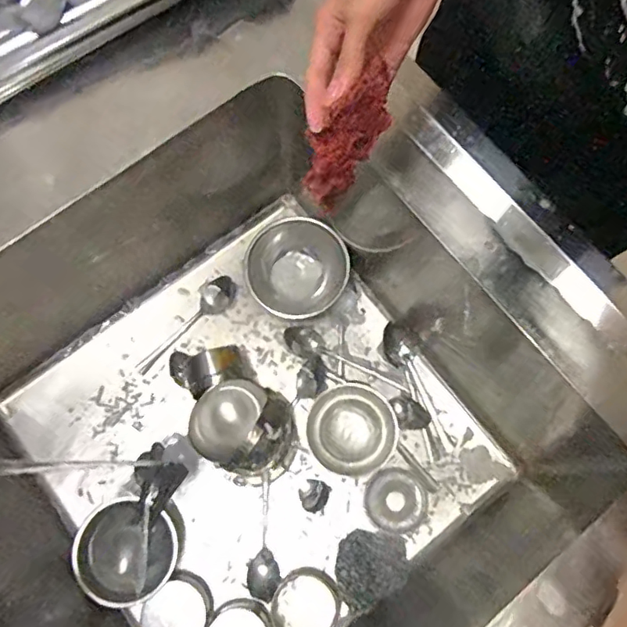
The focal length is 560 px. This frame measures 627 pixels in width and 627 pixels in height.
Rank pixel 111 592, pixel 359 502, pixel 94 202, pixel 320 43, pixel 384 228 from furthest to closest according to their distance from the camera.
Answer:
pixel 384 228 > pixel 359 502 > pixel 111 592 > pixel 94 202 > pixel 320 43

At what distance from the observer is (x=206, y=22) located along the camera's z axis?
0.57 m

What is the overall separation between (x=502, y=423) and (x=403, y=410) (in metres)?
0.14

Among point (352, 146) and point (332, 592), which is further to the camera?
point (332, 592)

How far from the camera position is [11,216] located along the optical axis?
0.51 m

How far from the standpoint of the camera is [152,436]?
2.442ft

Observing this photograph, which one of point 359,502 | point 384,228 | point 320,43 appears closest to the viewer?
point 320,43

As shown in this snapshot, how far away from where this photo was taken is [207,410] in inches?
28.01

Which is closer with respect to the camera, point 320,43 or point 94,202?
point 320,43

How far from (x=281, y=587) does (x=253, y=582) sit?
0.04 metres

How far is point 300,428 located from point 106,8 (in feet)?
1.71

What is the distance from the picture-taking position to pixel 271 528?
2.334 ft

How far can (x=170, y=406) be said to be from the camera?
75.5cm

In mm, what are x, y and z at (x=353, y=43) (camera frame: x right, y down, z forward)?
(28, -189, 392)

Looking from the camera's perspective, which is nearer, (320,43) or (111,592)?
(320,43)

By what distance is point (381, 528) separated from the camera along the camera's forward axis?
702 millimetres

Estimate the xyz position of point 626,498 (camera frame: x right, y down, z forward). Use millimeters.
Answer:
(257, 152, 458)

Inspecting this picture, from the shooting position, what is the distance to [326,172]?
1.405ft

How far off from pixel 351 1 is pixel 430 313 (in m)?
0.46

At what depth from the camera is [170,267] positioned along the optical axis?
0.79 m

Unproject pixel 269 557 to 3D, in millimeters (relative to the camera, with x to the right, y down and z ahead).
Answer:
(-55, 307, 701)

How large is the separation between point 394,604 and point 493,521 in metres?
0.15

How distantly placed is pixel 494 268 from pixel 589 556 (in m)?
0.26
